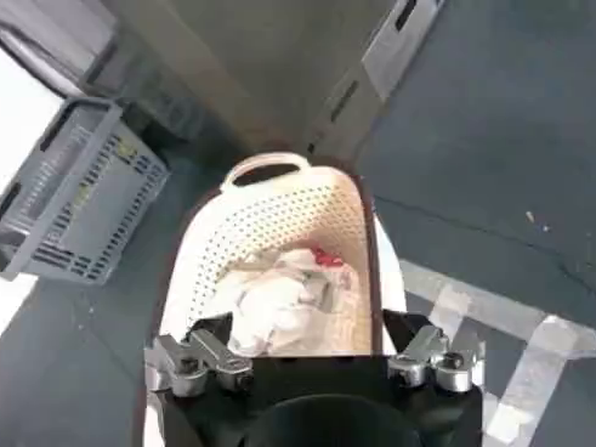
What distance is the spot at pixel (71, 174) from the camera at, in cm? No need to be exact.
77 centimetres
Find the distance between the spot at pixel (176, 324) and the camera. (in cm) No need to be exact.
49 centimetres
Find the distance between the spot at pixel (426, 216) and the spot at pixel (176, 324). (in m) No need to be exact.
0.36 metres
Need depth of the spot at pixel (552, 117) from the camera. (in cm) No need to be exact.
52 centimetres
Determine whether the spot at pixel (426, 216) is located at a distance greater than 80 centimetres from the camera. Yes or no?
no
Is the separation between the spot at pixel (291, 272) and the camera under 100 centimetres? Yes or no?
yes
